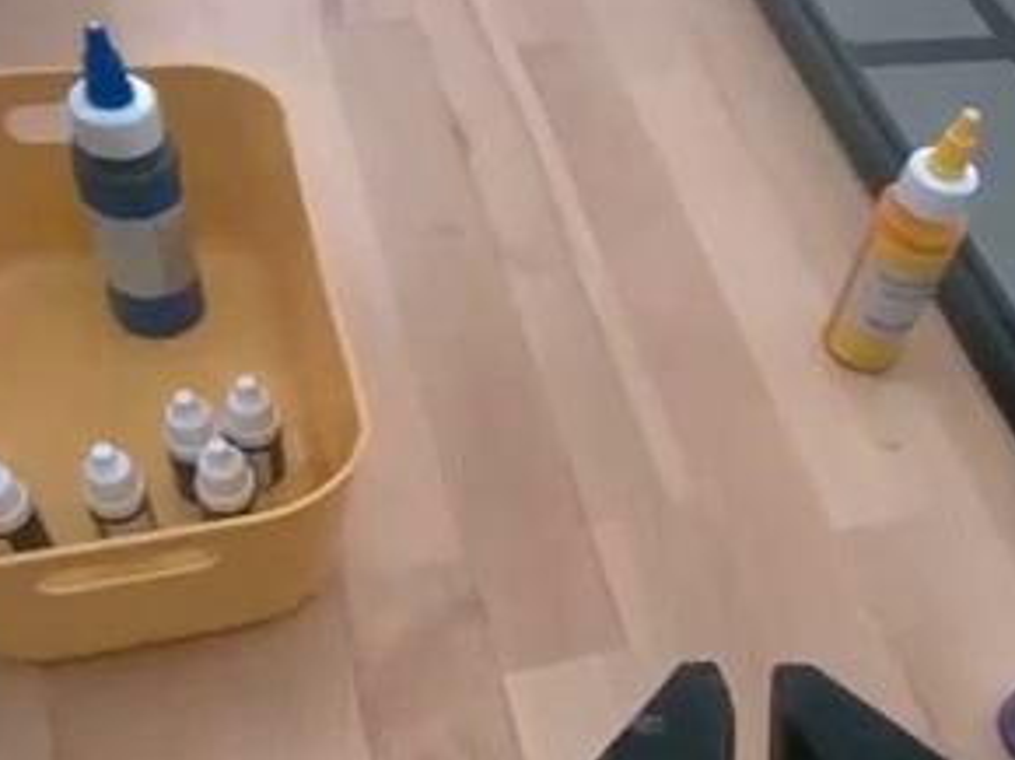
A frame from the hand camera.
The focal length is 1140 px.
Estimate the actual length of the taller blue bottle seen at (124, 148). No need to be exact. Use a full sentence. From one end to the other, the taller blue bottle seen at (124, 148) is roughly 0.11 m.
For the taller blue bottle seen at (124, 148), is its width over 0.01 m? True or false? true
